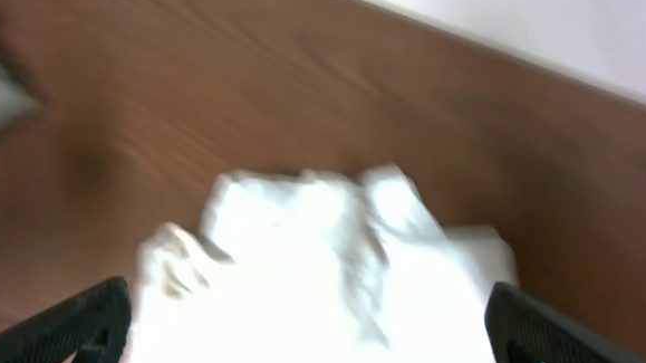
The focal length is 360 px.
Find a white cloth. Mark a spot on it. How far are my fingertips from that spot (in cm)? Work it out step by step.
Where the fingertips would meet: pixel (307, 309), depth ≈ 9.5 cm
White cloth: pixel (372, 301), depth ≈ 35.3 cm
Ahead = object depth - fingertip depth = 35.3 - 9.5 = 25.8 cm
Right of the fingertips ≈ 6.3 cm
Down from the fingertips ≈ 8.7 cm
Distance = √(ahead² + right² + down²) = √(25.8² + 6.3² + 8.7²) = 27.9 cm
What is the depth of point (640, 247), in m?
0.363
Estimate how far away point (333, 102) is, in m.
0.439
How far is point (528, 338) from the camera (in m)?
0.078
